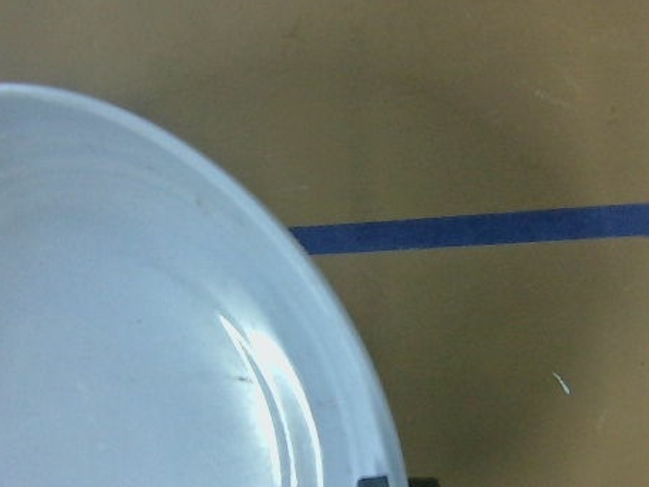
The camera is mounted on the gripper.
- I want to know how far point (x=343, y=34) is from the camera.
- Close to 211 millimetres.
- What is the distance between the camera and point (x=151, y=47)?
- 226 millimetres, roughly.
- Distance of point (x=608, y=144) from the lens?
- Somewhere near 197 millimetres.
- Distance of point (x=114, y=410) from the lens?
- The camera is 189 millimetres from point (x=114, y=410).
- distance from camera to point (x=86, y=194)?
- About 178 millimetres.
